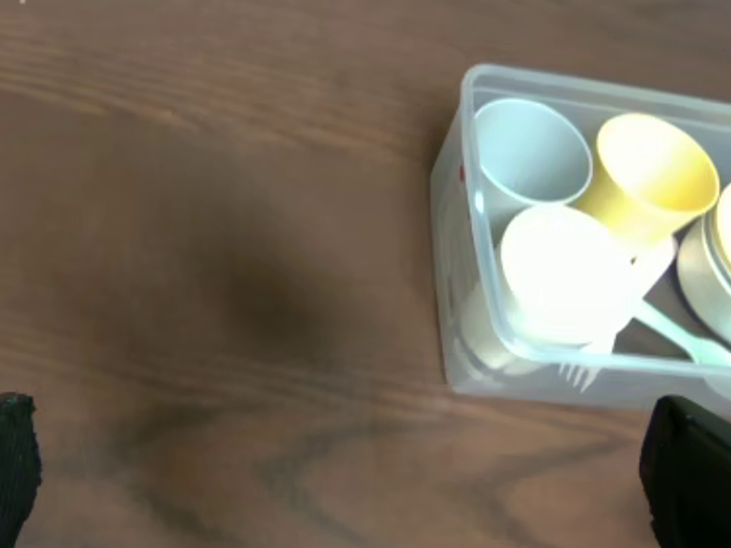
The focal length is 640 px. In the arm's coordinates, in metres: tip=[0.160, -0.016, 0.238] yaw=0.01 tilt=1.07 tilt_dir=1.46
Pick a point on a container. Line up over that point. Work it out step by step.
Container: pixel (447, 275)
Spot straight below the gripper: below the image
Error right in the image ≈ 0.113 m
Error up in the image ≈ 0.156 m
Image right, in the arm's axes = (cos(yaw), sin(yaw)) = (cos(0.01), sin(0.01)) = (1.000, 0.010)
Image up, in the arm's axes = (-sin(yaw), cos(yaw)) = (-0.010, 1.000)
Move = error right × image right + error up × image up = 0.113 × (1.000, 0.010) + 0.156 × (-0.010, 1.000) = (0.111, 0.157) m
Target = tip + move = (0.160, -0.016) + (0.111, 0.157) = (0.271, 0.141) m
Length of the move = √(0.111² + 0.157²) = 0.192 m
Lined up already (within 0.02 m)? 0.192 ≥ 0.02, so no
